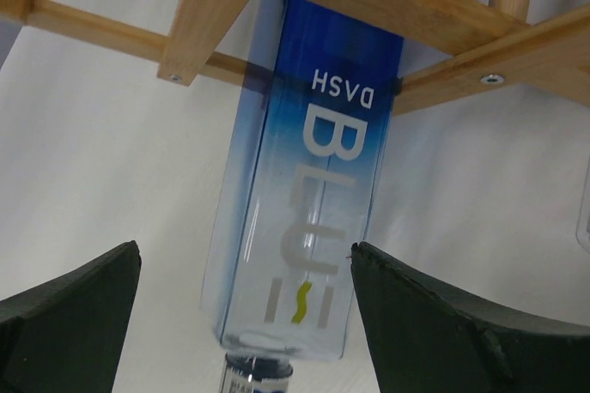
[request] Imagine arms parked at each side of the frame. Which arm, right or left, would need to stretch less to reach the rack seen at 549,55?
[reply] right
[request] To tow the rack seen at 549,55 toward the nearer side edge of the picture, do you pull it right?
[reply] yes
